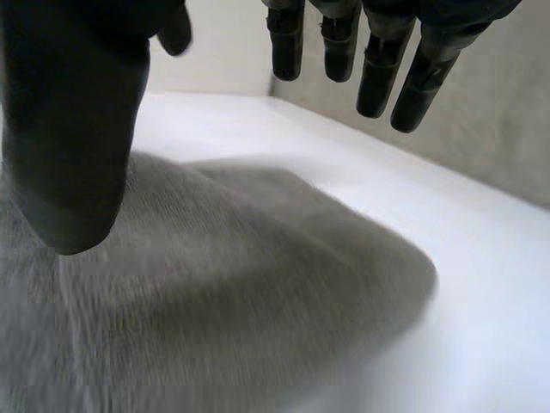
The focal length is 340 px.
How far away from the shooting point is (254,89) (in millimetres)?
930

